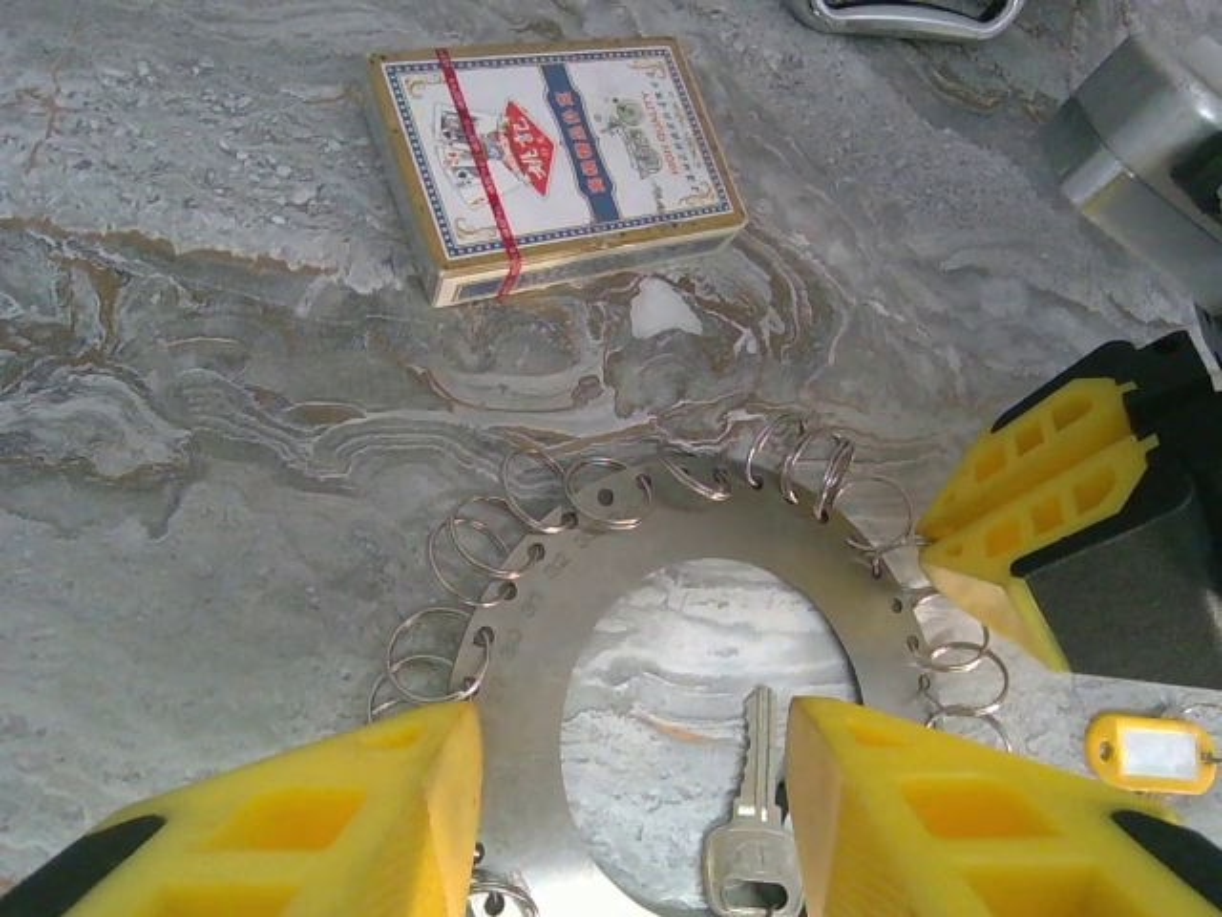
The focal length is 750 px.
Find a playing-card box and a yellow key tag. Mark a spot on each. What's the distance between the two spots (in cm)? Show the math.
Playing-card box: at (548, 163), depth ~ 18.7 cm
Yellow key tag: at (1135, 753), depth ~ 23.2 cm
Difference across the image ~ 24.5 cm
Depth difference = 23.2 - 18.7 = 4.5 cm
Straight-line distance = sqrt(difference across the image**2 + depth difference**2) = sqrt(24.5**2 + 4.5**2) = 24.9 cm
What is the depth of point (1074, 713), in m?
0.23
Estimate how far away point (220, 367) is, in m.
0.17
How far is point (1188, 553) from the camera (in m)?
0.14
